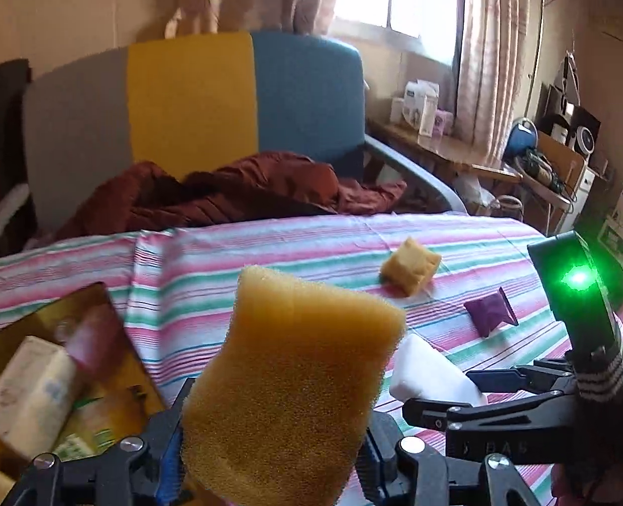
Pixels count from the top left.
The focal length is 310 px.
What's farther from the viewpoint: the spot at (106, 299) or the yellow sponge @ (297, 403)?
the spot at (106, 299)
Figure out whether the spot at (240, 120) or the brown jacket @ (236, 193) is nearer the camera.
the brown jacket @ (236, 193)
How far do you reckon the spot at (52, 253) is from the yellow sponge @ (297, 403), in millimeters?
approx. 476 millimeters
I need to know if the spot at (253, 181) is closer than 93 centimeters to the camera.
yes
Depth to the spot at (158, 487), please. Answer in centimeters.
approx. 5.1 centimeters
